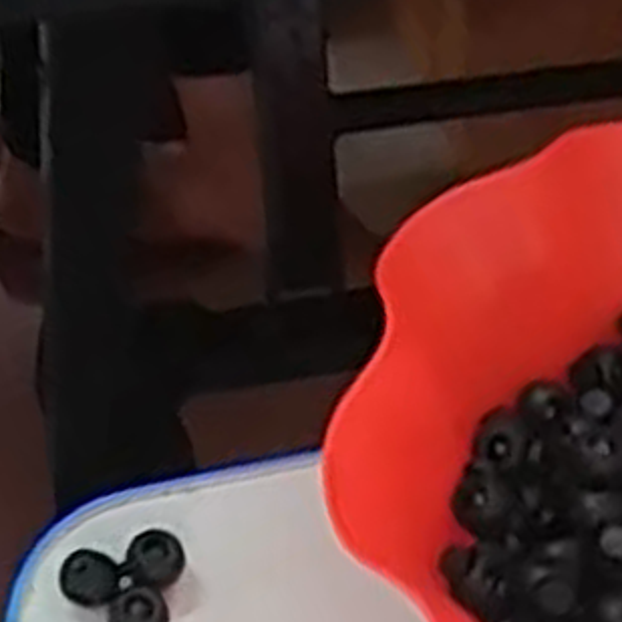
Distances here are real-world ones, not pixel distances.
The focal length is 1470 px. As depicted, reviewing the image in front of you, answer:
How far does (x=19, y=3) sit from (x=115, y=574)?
0.157m

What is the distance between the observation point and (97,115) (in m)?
1.067

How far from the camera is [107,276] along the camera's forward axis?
1.228 metres

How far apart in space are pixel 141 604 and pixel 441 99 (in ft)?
0.926

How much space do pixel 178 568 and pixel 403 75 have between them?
261mm

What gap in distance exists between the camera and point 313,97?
58.0 cm

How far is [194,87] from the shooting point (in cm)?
103.9

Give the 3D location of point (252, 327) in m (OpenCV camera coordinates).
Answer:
(-0.024, 0.007, 0.615)

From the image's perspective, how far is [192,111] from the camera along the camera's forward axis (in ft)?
3.507

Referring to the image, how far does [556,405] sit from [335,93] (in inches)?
7.92

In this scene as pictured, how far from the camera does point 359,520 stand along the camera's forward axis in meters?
0.364

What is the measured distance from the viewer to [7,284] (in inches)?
48.79

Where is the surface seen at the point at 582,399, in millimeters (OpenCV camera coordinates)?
(77, 25, 427)

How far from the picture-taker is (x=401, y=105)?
590mm

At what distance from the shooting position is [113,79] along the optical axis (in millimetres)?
1022

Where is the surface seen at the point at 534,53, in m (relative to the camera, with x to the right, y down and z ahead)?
(0.091, -0.106, 0.603)
